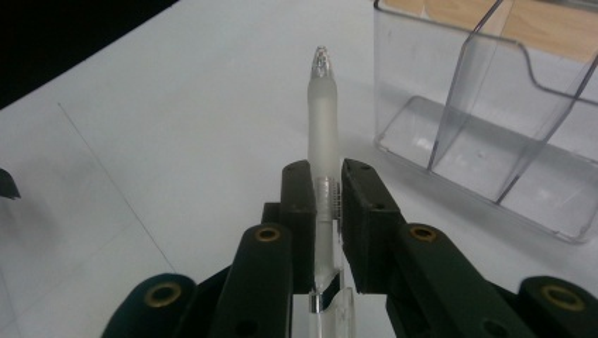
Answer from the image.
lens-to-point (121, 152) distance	25.9 cm
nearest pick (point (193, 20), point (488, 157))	point (488, 157)
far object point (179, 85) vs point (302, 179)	point (179, 85)
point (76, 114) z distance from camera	30.1 cm
